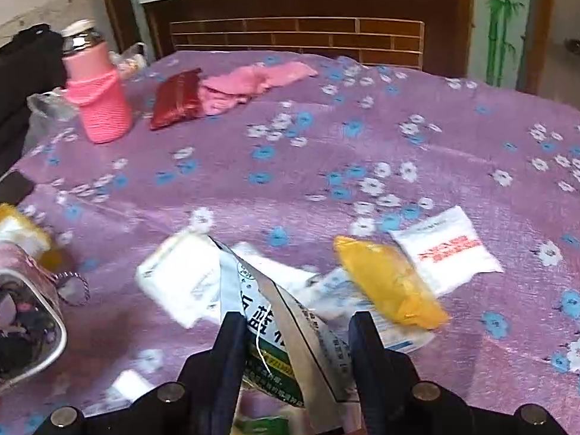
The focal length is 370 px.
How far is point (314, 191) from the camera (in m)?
0.368
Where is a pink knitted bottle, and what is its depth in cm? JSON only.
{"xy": [93, 87], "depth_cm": 42.4}
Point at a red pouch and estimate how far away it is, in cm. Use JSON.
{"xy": [175, 100], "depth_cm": 50.8}
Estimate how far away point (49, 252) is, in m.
0.279
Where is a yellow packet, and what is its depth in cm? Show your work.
Position in the image: (380, 270)
Edge pixels: (354, 238), (430, 329)
Span in pixels = sqrt((430 - 354)^2 + (329 - 238)^2) = 119 px
Actual span ≈ 8.2 cm
Depth = focal length * actual span / span in pixels = 370 * 8.2 / 119 = 25.5 cm
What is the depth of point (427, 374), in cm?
22.1
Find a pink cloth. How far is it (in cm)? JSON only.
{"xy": [221, 93], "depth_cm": 51.0}
